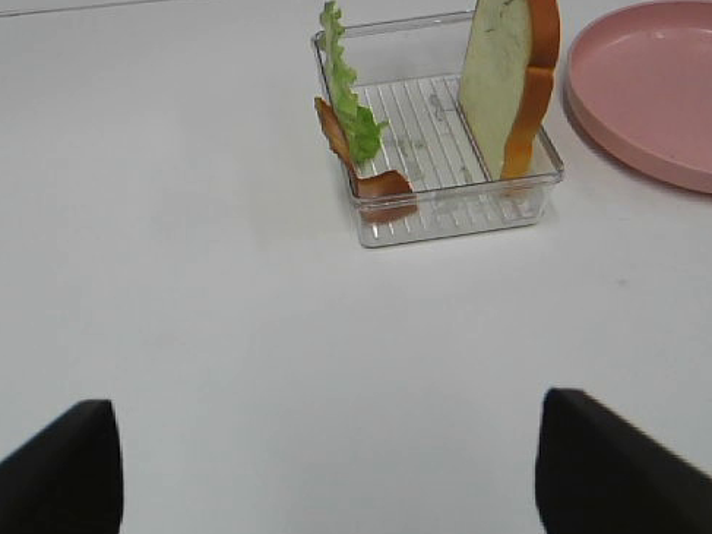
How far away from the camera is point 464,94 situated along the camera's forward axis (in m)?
0.55

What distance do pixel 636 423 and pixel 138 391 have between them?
272 mm

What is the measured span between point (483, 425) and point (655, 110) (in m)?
0.30

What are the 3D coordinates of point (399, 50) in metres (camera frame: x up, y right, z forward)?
(0.171, 0.034, 0.570)

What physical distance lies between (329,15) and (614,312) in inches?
10.63

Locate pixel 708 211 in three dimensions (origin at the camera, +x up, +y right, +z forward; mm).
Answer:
(37, 233, 492)

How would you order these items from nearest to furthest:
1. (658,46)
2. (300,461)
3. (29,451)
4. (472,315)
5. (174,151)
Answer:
(29,451), (300,461), (472,315), (174,151), (658,46)

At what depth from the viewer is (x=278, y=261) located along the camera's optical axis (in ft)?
1.53

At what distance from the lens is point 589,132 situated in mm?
528

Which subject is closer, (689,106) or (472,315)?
(472,315)

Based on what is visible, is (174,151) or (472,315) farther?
(174,151)

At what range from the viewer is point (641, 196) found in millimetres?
502

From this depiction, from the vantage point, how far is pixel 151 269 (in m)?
0.46

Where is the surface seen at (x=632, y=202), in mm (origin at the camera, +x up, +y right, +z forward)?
(44, 186, 499)

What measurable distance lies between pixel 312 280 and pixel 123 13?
36.7cm

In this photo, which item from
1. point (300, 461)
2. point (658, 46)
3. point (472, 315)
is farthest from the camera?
point (658, 46)

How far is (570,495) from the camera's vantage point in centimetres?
10.9

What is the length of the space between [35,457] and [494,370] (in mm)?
343

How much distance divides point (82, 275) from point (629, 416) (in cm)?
33.6

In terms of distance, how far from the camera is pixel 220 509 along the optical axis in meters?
0.36

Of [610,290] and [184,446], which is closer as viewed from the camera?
[184,446]

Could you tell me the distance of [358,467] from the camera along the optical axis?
37.6 centimetres

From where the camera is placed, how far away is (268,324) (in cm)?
43.5
